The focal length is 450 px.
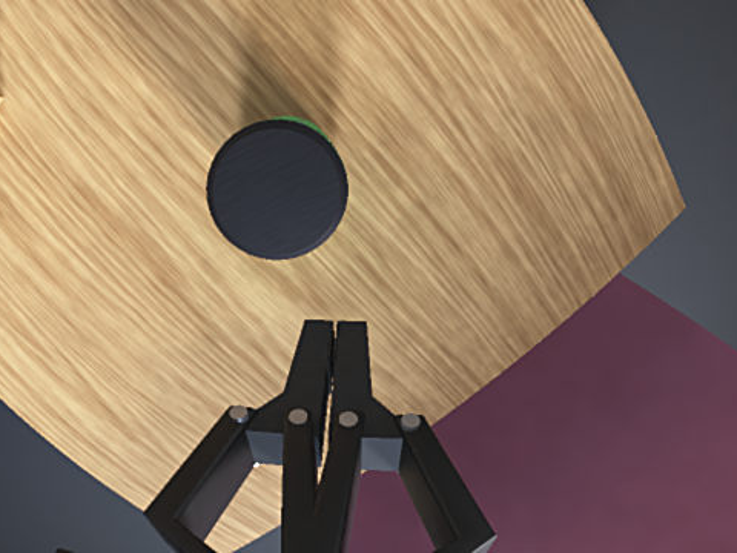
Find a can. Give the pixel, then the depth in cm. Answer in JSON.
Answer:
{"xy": [277, 188], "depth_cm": 19.6}

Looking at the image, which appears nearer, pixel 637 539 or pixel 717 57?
pixel 637 539

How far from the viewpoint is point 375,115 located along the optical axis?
30.6 centimetres

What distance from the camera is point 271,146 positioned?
0.621ft

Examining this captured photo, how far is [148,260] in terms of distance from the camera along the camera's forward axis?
0.32 m

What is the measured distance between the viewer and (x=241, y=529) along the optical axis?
43.8cm

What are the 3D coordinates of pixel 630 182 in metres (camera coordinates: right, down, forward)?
(0.232, -0.084, 0.349)

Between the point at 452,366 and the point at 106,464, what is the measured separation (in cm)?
36.3

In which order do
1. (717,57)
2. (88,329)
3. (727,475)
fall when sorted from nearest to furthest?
1. (88,329)
2. (727,475)
3. (717,57)

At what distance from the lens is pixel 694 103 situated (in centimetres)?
113.9

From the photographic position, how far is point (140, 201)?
304 millimetres

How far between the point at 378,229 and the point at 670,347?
48.2 centimetres

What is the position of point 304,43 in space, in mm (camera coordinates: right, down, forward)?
(-44, -160, 281)

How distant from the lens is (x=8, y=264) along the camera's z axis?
302mm

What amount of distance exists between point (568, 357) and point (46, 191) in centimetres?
71.4

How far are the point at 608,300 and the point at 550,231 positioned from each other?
425 millimetres

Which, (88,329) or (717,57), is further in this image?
(717,57)

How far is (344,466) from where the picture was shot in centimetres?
9.4
